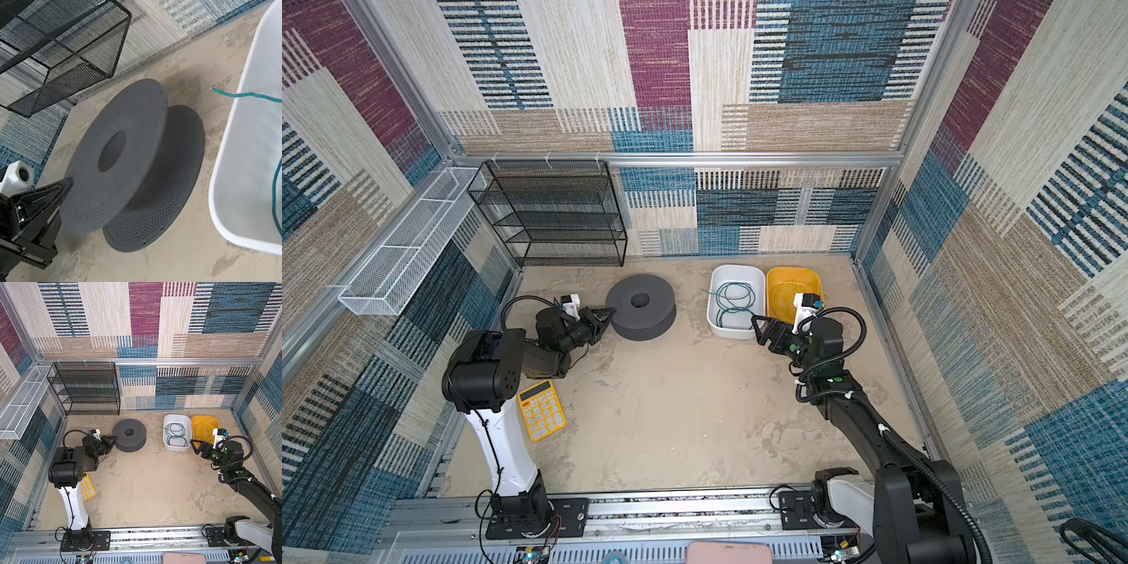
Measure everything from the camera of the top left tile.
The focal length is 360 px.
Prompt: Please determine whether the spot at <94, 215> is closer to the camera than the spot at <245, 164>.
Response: No

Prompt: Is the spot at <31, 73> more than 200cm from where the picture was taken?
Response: No

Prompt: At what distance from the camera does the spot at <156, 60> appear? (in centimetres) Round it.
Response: 67cm

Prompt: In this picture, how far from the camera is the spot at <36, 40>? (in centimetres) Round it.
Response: 78cm

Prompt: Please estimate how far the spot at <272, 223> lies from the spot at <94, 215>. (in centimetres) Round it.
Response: 21cm

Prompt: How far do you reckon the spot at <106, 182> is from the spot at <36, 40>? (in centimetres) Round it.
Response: 44cm

